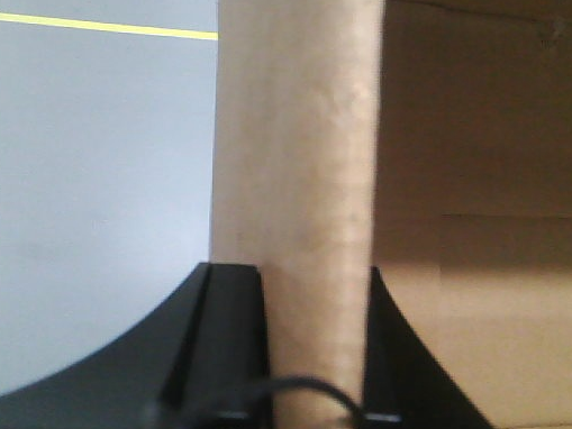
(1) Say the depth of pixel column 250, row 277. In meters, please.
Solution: around 0.108 meters
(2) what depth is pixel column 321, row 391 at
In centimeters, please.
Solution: around 7.7 centimeters
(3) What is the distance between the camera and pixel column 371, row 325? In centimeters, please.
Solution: around 9.1 centimeters
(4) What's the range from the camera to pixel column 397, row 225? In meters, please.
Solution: around 0.470 meters
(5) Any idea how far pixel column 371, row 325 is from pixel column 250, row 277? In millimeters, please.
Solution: around 27 millimeters
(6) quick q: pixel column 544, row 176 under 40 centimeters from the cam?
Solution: no
